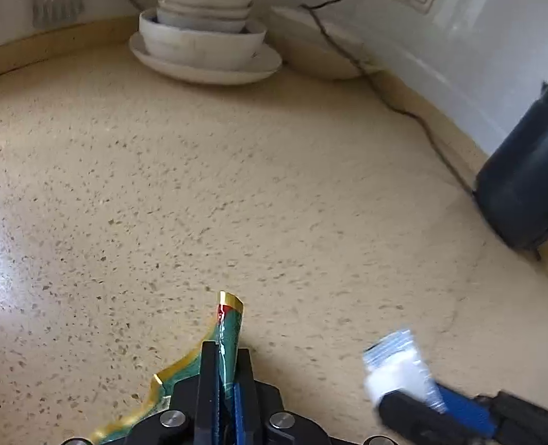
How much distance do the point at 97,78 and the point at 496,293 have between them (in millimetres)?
560

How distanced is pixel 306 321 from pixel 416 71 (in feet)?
1.94

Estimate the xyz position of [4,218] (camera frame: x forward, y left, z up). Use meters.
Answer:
(0.181, 0.202, 0.010)

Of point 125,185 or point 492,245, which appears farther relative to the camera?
point 492,245

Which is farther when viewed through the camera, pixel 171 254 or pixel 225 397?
pixel 171 254

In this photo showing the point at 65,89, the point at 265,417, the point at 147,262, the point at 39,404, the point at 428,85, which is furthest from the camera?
the point at 428,85

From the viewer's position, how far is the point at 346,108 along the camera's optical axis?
1.494 ft

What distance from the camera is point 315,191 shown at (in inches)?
11.53

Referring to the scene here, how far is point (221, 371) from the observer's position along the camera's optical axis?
0.320 feet

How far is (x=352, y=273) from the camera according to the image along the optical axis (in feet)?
0.81

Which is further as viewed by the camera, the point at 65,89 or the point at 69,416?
the point at 65,89

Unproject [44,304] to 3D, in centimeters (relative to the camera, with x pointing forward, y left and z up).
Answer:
(15.6, 14.0, -4.8)

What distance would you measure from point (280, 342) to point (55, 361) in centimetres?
13.8

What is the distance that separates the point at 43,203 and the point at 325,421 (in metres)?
0.26

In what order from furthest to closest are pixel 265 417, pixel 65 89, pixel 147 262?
pixel 65 89, pixel 147 262, pixel 265 417

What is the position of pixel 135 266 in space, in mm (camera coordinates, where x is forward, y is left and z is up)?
(196, 91, -28)

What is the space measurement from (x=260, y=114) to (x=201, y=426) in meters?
0.34

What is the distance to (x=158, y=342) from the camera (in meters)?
0.17

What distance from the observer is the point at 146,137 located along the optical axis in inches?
11.21

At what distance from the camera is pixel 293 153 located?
1.060 ft

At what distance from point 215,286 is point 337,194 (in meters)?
0.15

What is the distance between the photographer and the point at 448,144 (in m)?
0.54

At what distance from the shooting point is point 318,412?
0.17 metres
